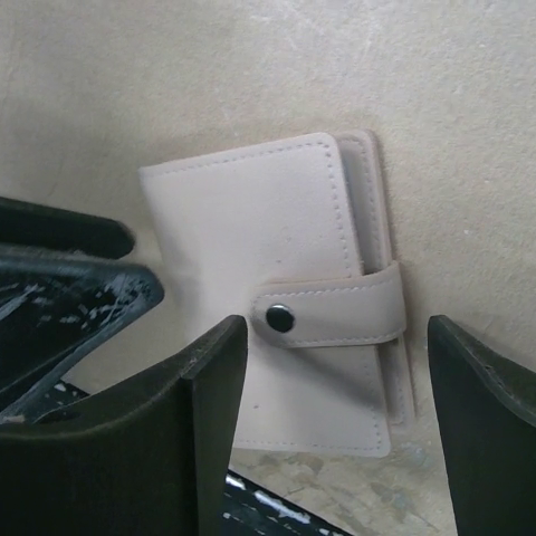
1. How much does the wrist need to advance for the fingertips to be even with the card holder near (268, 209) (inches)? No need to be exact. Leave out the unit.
1
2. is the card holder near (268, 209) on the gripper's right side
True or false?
false
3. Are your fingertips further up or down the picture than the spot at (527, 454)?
up
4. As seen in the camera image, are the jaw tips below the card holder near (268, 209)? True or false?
true
